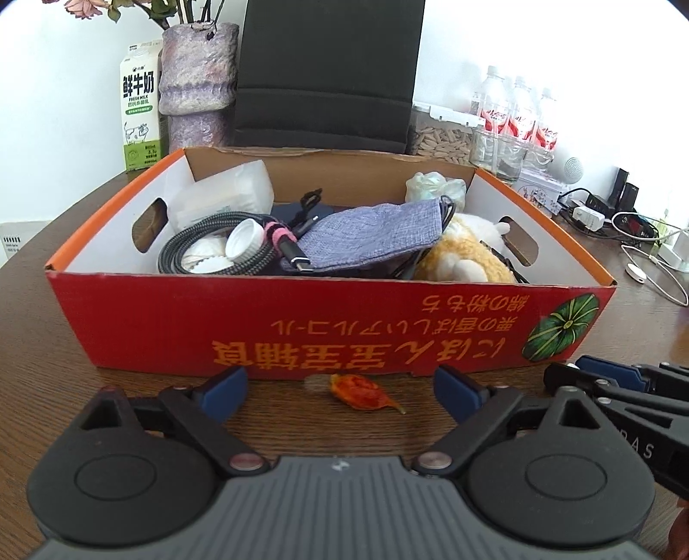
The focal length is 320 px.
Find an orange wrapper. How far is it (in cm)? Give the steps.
Pixel: (360, 390)
Opposite edges: (365, 410), (370, 379)
Size in the image = sqrt((370 - 365)^2 + (410 - 379)^2) = 31 px
Physical size: about 1.6 cm
Depth = focal length * physical size / size in the image = 320 * 1.6 / 31 = 16.5 cm
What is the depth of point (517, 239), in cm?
26.0
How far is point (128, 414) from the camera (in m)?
0.07
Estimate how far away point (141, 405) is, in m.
0.08
